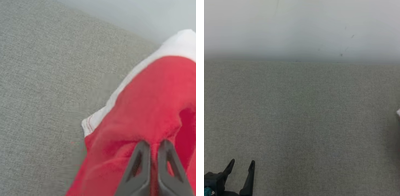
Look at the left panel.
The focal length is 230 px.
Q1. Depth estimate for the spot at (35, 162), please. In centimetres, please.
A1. About 23.4 centimetres

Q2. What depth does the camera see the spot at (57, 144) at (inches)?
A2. About 9.7 inches

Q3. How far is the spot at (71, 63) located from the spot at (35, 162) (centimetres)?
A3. About 12.8 centimetres

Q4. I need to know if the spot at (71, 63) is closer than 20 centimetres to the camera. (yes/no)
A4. No

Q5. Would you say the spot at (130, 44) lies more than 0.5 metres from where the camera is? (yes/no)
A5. No

